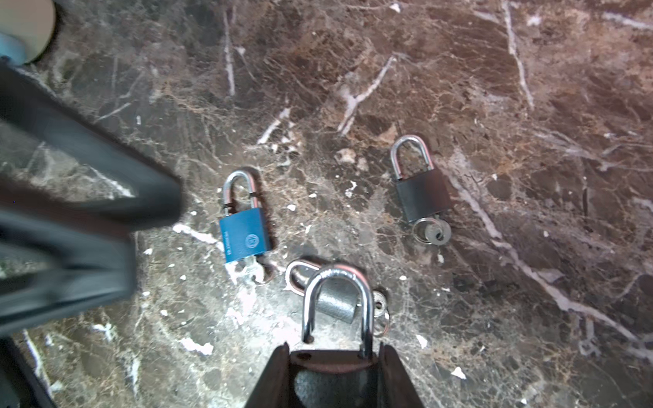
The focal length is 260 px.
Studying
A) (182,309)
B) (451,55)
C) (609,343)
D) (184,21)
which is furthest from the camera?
(184,21)

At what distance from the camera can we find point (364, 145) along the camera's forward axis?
0.676 ft

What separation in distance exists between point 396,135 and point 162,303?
243mm

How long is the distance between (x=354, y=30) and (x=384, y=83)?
55mm

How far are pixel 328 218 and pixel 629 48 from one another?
228 mm

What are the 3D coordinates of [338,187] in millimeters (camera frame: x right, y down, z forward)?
(10, -11, 206)

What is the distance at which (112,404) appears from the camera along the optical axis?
229mm

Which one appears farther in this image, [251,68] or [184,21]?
[184,21]

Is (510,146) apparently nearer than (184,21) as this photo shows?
Yes

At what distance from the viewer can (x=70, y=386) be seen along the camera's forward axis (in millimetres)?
243

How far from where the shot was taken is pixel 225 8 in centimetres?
26.3

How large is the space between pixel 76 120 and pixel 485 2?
25.8 centimetres

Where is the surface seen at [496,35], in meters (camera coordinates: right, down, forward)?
(0.126, -0.117, 0.193)

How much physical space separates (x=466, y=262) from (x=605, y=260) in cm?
7.9

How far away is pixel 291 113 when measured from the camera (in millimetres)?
227

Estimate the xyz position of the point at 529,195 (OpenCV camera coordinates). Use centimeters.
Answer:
(13.7, -0.5, 17.2)

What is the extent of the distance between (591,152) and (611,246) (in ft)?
0.19

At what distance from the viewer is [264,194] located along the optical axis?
0.729ft

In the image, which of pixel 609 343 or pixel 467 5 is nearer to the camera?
pixel 609 343

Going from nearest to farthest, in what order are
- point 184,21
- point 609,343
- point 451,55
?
1. point 609,343
2. point 451,55
3. point 184,21

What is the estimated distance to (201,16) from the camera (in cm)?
26.9

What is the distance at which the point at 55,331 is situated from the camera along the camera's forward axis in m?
0.26

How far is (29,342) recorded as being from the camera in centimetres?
26.4
